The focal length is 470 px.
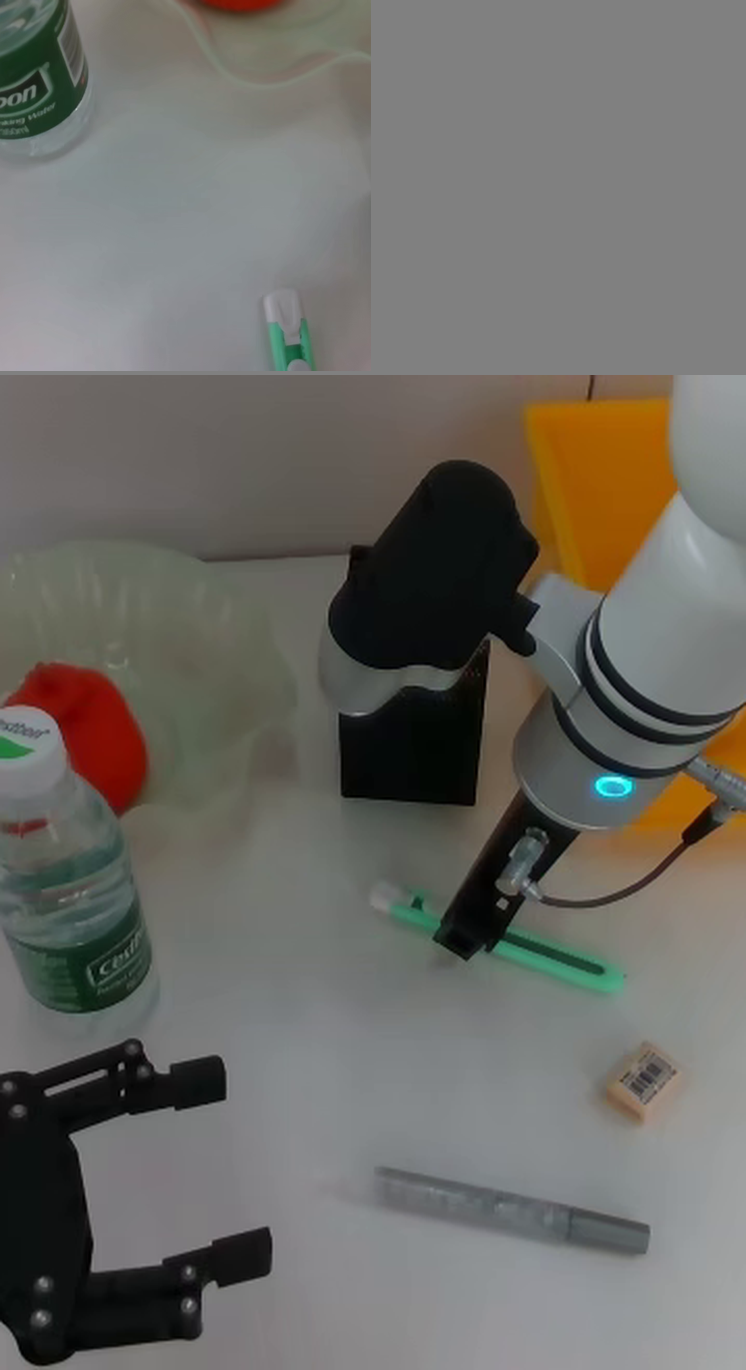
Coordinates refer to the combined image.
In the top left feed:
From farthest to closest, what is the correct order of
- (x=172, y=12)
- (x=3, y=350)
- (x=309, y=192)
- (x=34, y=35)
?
(x=172, y=12) > (x=309, y=192) > (x=3, y=350) > (x=34, y=35)

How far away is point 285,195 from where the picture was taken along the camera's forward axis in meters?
0.22

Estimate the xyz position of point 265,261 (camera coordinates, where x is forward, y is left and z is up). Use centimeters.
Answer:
(20.6, -3.5, -3.4)

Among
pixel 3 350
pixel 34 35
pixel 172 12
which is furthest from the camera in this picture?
pixel 172 12

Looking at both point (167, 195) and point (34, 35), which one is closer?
point (34, 35)

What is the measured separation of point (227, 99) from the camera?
0.23m

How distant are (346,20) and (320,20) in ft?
0.04

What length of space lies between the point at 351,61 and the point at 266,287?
12.4 cm

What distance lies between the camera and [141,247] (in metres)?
0.20

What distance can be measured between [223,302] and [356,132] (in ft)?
0.34

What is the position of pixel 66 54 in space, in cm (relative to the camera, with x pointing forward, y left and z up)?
(16.7, 4.2, 4.6)

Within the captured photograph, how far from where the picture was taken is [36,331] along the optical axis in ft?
0.63

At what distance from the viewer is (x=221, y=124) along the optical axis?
226 millimetres

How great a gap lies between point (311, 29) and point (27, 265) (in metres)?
0.18

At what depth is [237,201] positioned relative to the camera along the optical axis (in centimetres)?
21.4

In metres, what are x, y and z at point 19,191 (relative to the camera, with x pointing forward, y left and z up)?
(0.211, 0.074, -0.003)

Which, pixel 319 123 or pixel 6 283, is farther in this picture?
pixel 319 123

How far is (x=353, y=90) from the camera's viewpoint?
0.23m

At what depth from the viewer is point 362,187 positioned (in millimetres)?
219

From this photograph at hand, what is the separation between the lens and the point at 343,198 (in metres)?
0.22

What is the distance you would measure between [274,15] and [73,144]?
0.403 ft

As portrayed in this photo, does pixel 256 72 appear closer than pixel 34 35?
No

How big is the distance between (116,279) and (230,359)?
58mm
